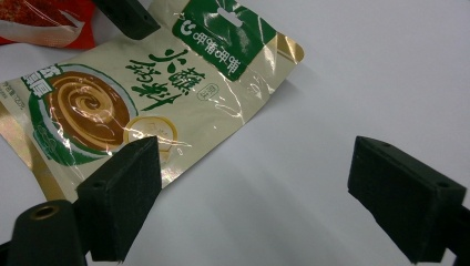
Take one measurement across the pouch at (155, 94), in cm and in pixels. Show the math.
Real size ~ 17.5 cm
Edge pixels: (27, 165), (275, 30)
Size in the image = sqrt((275 - 27)**2 + (165 - 30)**2) = 282 px
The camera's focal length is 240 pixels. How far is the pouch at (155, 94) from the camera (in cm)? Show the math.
Distance from the camera = focal length * real size / size in the image = 240 * 17.5 / 282 = 14.9 cm
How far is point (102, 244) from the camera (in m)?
0.061
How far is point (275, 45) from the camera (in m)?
0.166
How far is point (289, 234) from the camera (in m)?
0.128
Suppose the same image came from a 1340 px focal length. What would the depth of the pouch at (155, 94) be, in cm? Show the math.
Distance from the camera = focal length * real size / size in the image = 1340 * 17.5 / 282 = 83.2 cm
